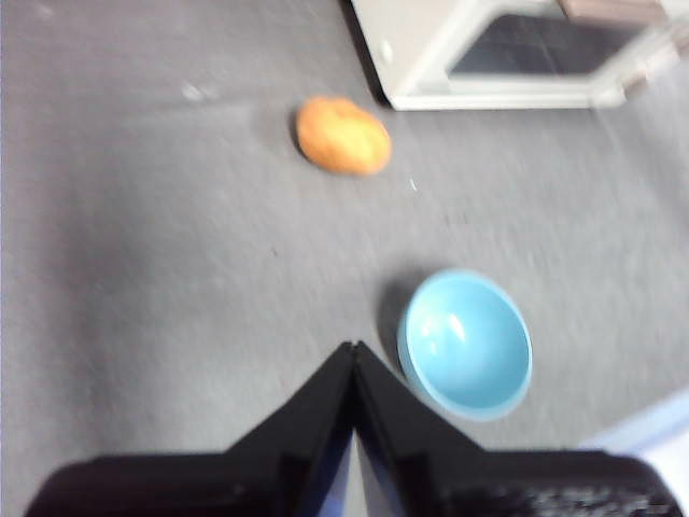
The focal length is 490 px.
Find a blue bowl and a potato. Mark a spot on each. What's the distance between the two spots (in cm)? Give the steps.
Blue bowl: at (465, 343), depth ~ 45.3 cm
Potato: at (341, 136), depth ~ 44.1 cm
Difference in the image plane ~ 22.1 cm
Depth difference = 45.3 - 44.1 = 1.2 cm
Straight-line distance = sqrt(difference in the image plane**2 + depth difference**2) = sqrt(22.1**2 + 1.2**2) = 22.1 cm
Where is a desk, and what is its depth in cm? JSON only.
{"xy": [141, 269], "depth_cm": 37.9}
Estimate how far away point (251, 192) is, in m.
0.44
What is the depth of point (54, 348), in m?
0.34
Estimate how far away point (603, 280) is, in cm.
56.8
